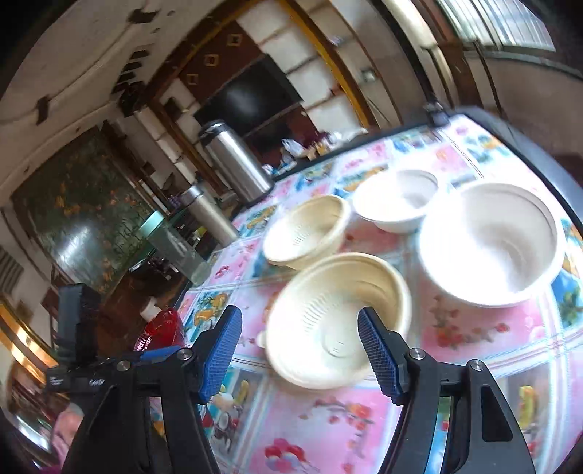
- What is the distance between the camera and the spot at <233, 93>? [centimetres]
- about 195.5 cm
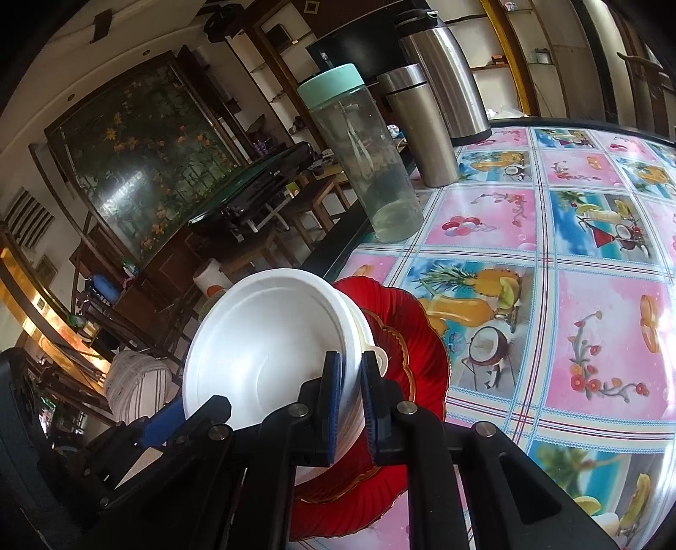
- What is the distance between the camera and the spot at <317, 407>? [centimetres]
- about 8.3 cm
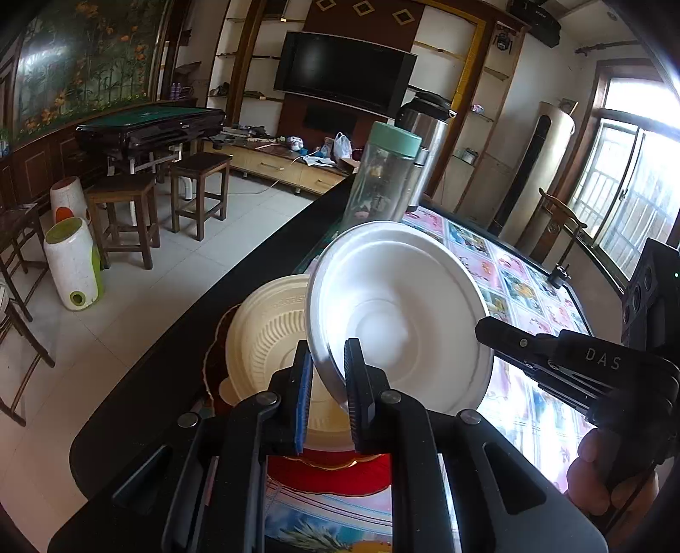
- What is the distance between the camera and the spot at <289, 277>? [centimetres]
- about 22.1 cm
